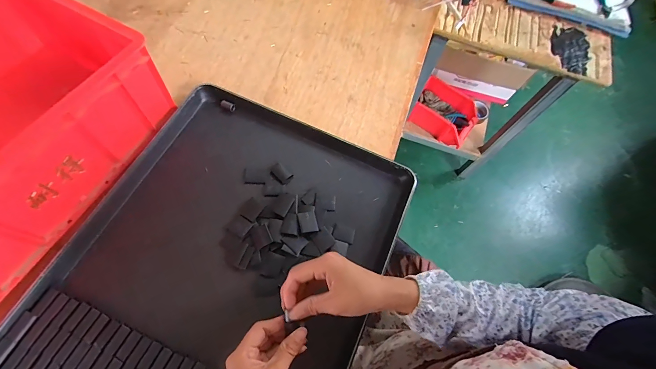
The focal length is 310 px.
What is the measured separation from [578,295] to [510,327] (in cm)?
7.9

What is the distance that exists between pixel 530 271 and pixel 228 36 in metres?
1.417

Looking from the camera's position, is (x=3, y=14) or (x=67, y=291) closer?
(x=67, y=291)

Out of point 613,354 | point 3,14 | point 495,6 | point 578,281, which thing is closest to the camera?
point 613,354

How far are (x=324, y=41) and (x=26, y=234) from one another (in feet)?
1.827

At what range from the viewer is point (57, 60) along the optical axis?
1.871ft

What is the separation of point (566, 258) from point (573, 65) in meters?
0.952

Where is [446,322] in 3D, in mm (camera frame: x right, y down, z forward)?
(136, 158, 354)

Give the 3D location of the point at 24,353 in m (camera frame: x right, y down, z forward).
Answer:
(-0.357, 0.198, 0.374)

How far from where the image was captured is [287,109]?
0.551m

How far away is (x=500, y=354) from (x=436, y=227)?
1056 millimetres

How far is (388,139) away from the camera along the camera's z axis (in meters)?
0.545

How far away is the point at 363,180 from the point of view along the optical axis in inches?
19.87

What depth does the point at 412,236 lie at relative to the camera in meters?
1.292

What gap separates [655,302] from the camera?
1261 millimetres

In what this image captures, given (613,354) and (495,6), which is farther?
(495,6)

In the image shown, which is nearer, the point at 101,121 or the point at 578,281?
the point at 101,121

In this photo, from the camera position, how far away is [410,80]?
1.969 ft

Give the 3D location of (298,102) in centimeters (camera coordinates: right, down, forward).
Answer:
(-5.2, -14.6, 55.9)

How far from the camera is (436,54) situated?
85.8 cm

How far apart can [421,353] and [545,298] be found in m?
0.175

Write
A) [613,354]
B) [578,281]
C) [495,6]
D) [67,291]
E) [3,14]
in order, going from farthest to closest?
[578,281], [495,6], [3,14], [67,291], [613,354]

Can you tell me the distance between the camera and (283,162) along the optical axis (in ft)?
1.641
